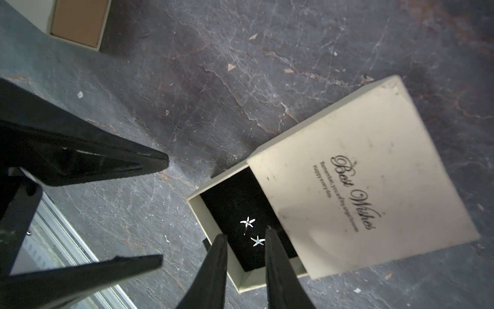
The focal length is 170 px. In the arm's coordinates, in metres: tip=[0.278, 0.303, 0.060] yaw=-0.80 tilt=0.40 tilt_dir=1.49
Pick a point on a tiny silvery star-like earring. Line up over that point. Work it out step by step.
Tiny silvery star-like earring: at (247, 222)
Going straight down, the gripper lands at: (255, 218)
Gap right in the image ≈ -0.006 m
Gap up in the image ≈ -0.004 m
Image right, in the arm's axes = (cos(yaw), sin(yaw)) = (cos(-0.80), sin(-0.80)) = (0.697, -0.717)
Image up, in the arm's axes = (-sin(yaw), cos(yaw)) = (0.717, 0.697)
Move = gap right * image right + gap up * image up = -0.006 * (0.697, -0.717) + (-0.004) * (0.717, 0.697) = (-0.007, 0.002) m
Goal = tip + move = (0.278, 0.303) + (-0.007, 0.002) = (0.271, 0.305) m
Distance to move = sqrt((-0.007)^2 + 0.002^2) = 0.007 m
Already lined up (within 0.02 m)? 0.007 < 0.02, so yes
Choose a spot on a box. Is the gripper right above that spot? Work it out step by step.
Box: at (350, 175)
Going straight down, the gripper lands at: (255, 218)
Gap right in the image ≈ 0.052 m
Gap up in the image ≈ 0.039 m
Image right, in the arm's axes = (cos(yaw), sin(yaw)) = (cos(-0.80), sin(-0.80)) = (0.697, -0.717)
Image up, in the arm's axes = (-sin(yaw), cos(yaw)) = (0.717, 0.697)
Move = gap right * image right + gap up * image up = 0.052 * (0.697, -0.717) + 0.039 * (0.717, 0.697) = (0.064, -0.010) m
Goal = tip + move = (0.278, 0.303) + (0.064, -0.010) = (0.342, 0.293) m
Distance to move = sqrt(0.064^2 + (-0.010)^2) = 0.065 m
Lined up (within 0.02 m)? 0.065 >= 0.02, so no
